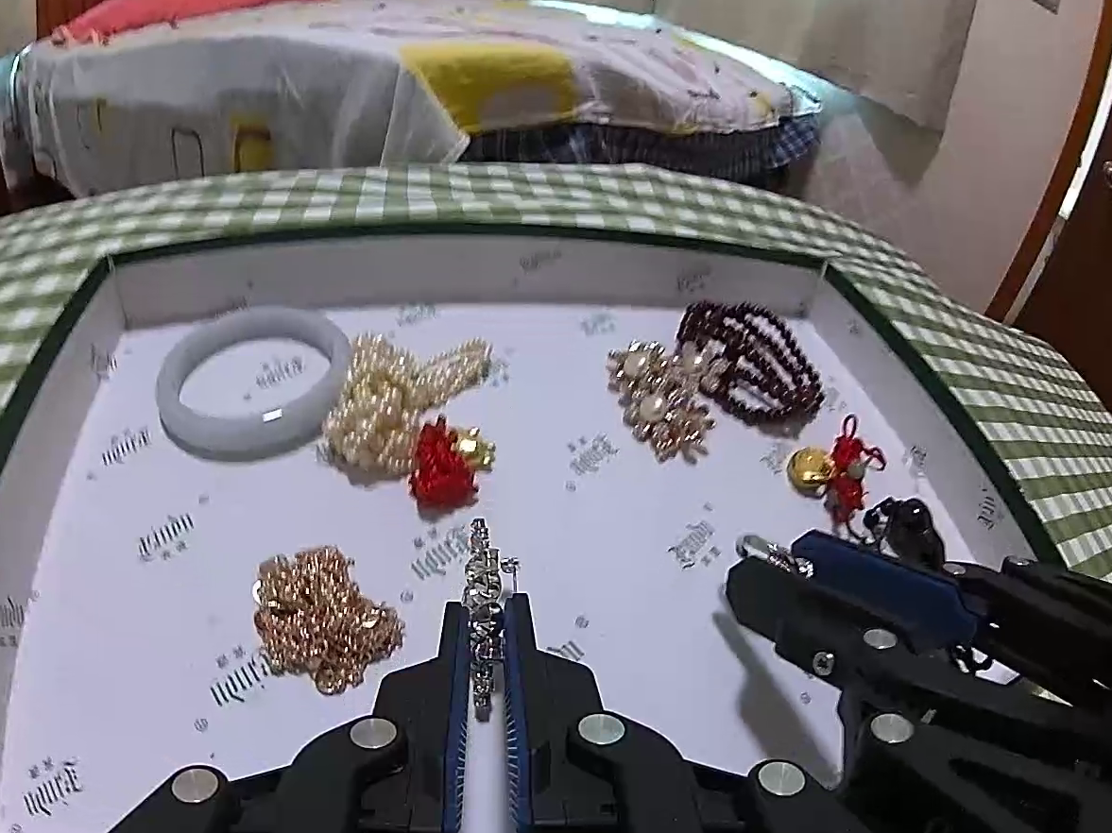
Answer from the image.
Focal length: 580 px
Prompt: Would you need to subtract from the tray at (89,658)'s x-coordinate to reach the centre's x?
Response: no

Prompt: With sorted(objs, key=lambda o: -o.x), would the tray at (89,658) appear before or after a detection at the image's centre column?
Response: after

